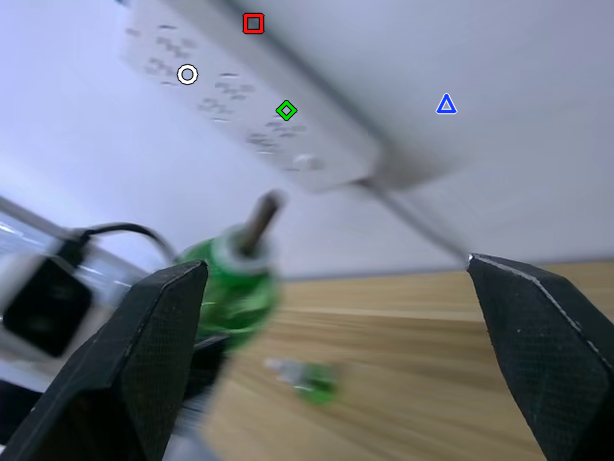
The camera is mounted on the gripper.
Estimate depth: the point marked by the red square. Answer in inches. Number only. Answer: 8.3
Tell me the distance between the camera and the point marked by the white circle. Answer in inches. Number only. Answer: 8.7
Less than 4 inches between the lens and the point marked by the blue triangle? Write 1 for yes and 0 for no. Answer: 0
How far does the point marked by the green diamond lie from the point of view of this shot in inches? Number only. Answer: 8.7
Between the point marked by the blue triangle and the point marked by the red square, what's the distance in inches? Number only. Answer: 4.9
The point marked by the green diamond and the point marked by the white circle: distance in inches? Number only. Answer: 2.5
